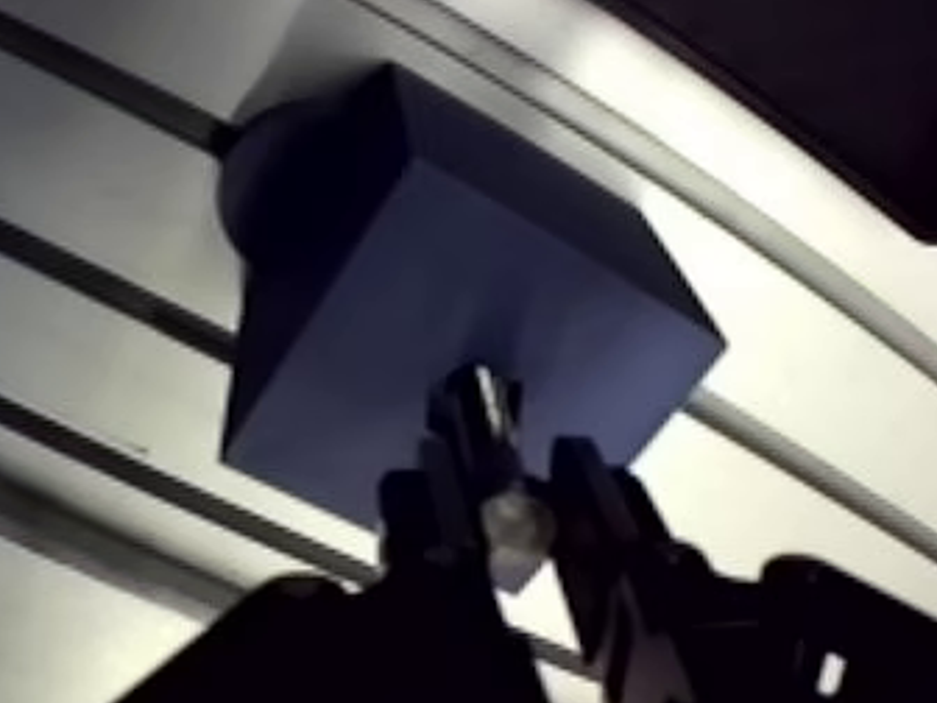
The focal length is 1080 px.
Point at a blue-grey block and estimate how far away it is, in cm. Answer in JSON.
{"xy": [444, 255], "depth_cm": 19.0}
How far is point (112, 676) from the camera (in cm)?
33.1
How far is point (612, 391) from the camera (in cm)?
20.4
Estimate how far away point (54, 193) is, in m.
0.258
